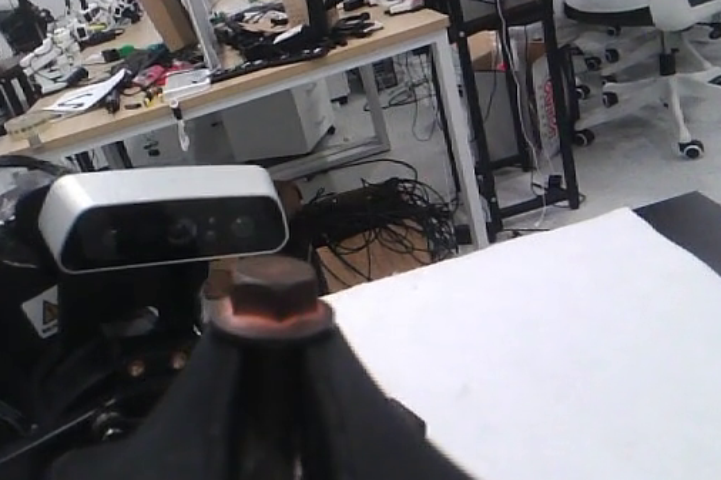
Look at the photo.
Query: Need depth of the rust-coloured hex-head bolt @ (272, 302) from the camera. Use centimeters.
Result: Approximately 10 cm.
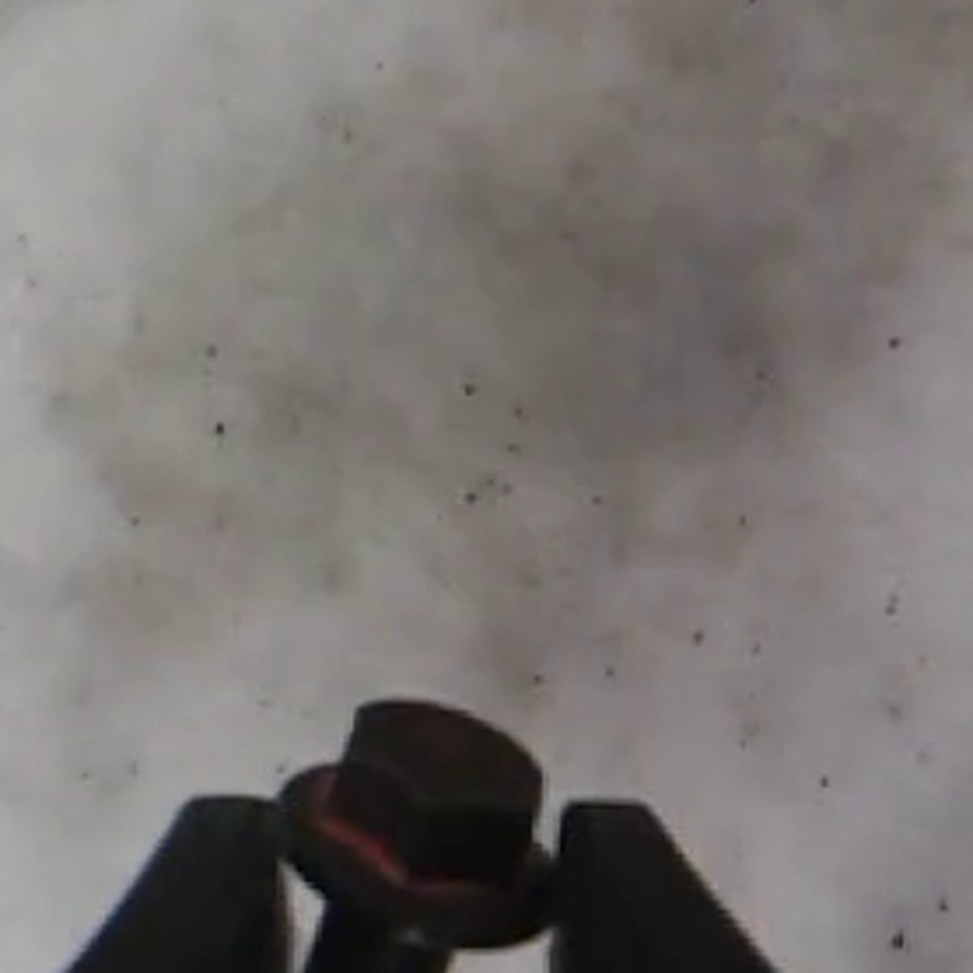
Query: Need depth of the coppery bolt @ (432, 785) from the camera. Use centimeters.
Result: Approximately 11 cm.
